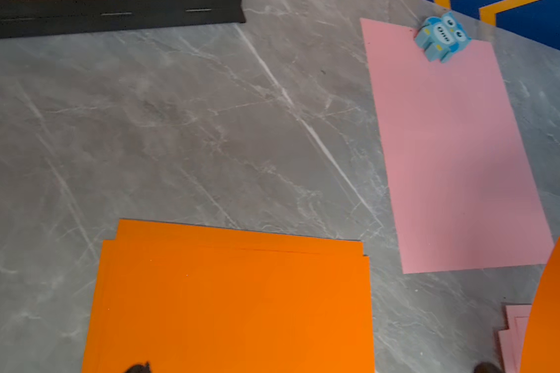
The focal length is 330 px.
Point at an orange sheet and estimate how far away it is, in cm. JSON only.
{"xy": [247, 321], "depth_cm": 26.7}
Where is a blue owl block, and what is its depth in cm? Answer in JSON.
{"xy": [441, 36], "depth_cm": 42.3}
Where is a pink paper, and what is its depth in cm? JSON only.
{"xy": [465, 197], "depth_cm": 37.5}
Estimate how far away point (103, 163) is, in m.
0.27
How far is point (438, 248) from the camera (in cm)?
34.2
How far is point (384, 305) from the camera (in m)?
0.30
